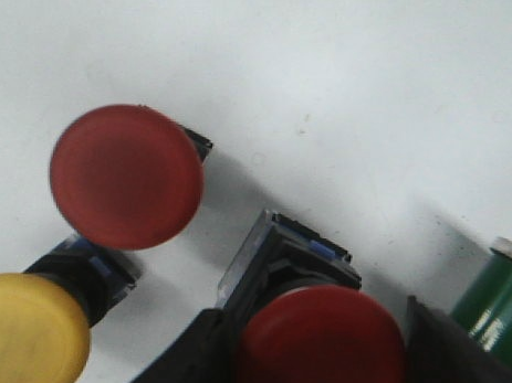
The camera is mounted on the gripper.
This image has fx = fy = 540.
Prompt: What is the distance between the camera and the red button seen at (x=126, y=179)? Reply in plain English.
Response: The z-distance from the camera to the red button seen at (x=126, y=179) is 143 mm.

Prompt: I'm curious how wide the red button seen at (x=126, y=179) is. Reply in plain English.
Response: The red button seen at (x=126, y=179) is approximately 38 mm in width.

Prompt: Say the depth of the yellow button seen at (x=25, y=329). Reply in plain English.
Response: Measured from the camera, the yellow button seen at (x=25, y=329) is 144 mm away.

